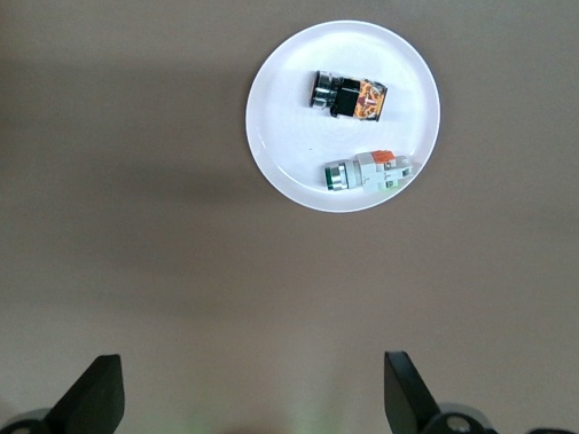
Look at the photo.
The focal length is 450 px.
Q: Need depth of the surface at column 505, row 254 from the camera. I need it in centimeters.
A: 49.2cm.
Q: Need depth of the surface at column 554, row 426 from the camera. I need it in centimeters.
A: 59.1cm.
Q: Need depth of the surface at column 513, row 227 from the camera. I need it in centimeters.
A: 47.8cm.
